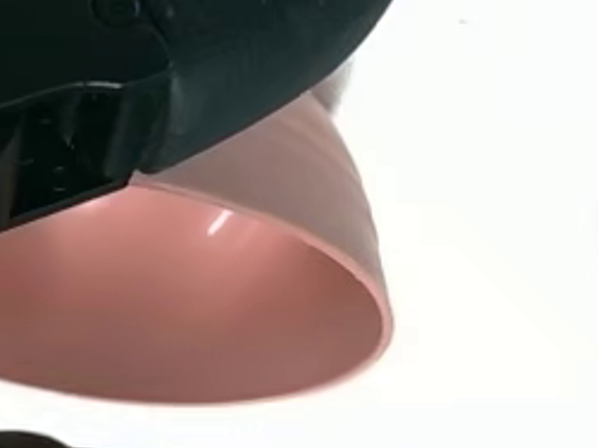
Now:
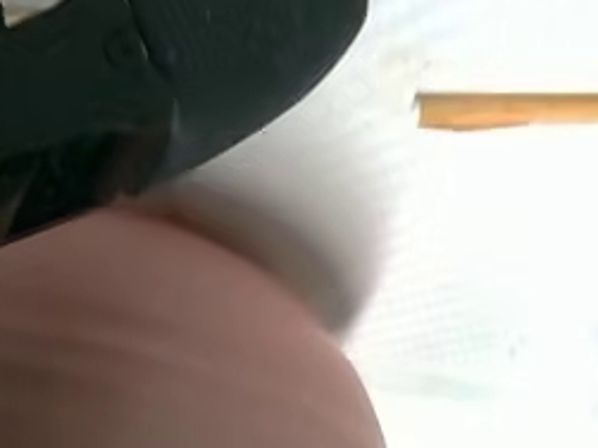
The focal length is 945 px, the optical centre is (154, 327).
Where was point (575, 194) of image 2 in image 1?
[425, 29]
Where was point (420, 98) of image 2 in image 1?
out of view
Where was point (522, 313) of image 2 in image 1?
[400, 141]
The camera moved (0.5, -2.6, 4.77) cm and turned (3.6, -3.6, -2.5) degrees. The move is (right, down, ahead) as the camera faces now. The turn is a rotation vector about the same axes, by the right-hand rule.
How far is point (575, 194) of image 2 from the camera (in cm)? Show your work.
Match in image 1: (425, 29)
Lens distortion: small
With the camera's turn undone = (425, 29) rotated by (-3.6, 3.6, 2.5) degrees = (497, 101)
Disparity in y = 101 - 194 = -93 px
Pixels from centre = 101 - 327 = -226 px
Depth = (focal length * move down - pixels from centre * move ahead) / disparity = (945 * (-2.6) - (-226) * 4.77) / (-93) = (-2457 - (-1078.02)) / (-93) = -1378.98 / (-93) = 14.8 cm
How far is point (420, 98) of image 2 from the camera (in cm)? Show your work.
Match in image 1: out of view, so can't triangulate
Depth by eye ≈ 13.3 cm
